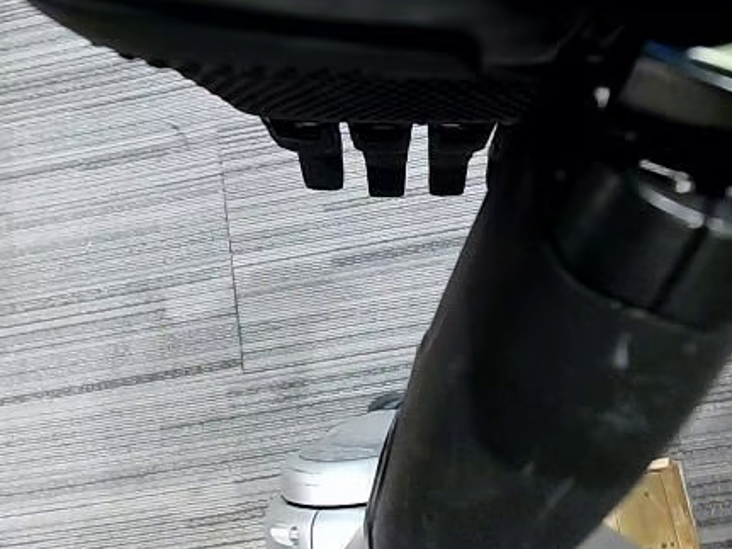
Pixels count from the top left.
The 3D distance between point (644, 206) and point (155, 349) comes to 68.6 centimetres.
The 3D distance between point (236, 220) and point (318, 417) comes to 26.5 centimetres.
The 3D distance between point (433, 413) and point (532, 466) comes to 1.5 centimetres.
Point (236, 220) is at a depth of 67.1 centimetres.
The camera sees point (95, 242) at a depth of 70.0 centimetres.
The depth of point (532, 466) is 6.4 centimetres.
